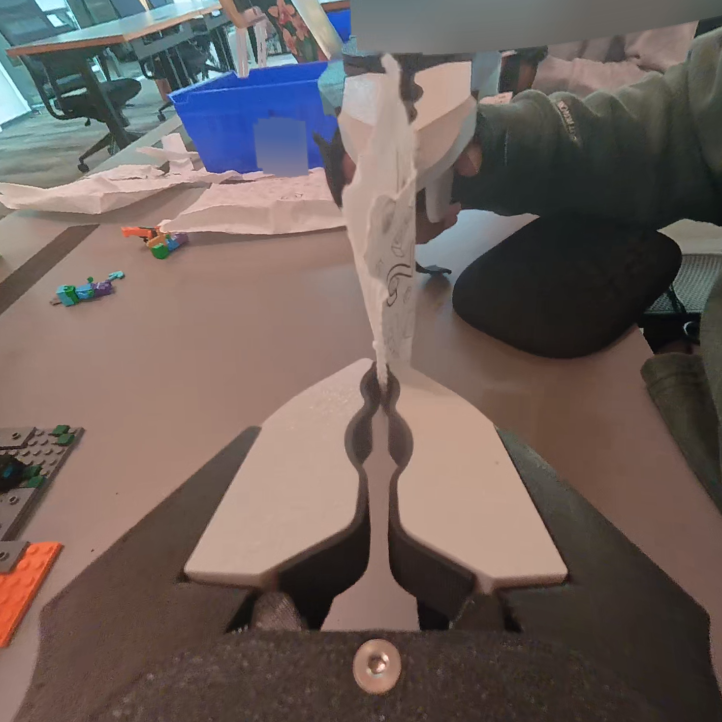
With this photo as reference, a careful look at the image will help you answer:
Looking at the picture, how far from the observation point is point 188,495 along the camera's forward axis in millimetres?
76

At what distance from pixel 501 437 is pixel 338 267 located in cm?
32.3

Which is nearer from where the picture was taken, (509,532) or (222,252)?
(509,532)

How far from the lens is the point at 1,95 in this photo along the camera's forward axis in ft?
16.41

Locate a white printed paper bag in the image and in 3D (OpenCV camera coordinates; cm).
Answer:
(390, 248), at (0.8, -2.9, 10.6)

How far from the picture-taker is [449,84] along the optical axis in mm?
185

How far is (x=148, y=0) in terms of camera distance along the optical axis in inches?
178.94

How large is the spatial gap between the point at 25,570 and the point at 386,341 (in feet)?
0.77

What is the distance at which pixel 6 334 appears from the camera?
0.39 metres

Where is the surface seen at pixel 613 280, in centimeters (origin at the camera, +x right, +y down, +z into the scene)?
(18.4, -5.7, 28.3)

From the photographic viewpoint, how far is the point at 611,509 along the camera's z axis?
0.18 meters

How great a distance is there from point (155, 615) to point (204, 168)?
71.9 cm

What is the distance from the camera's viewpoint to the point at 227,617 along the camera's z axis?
55mm

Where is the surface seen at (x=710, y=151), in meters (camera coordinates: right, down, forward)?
(0.258, -0.152, 0.290)

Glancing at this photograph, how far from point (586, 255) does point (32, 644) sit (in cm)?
41.4

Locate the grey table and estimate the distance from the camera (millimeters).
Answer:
(229, 329), 343 millimeters

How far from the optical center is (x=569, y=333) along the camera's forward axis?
0.26 metres

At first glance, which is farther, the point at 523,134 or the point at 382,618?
the point at 523,134

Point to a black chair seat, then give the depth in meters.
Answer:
(561, 289), 0.284 meters
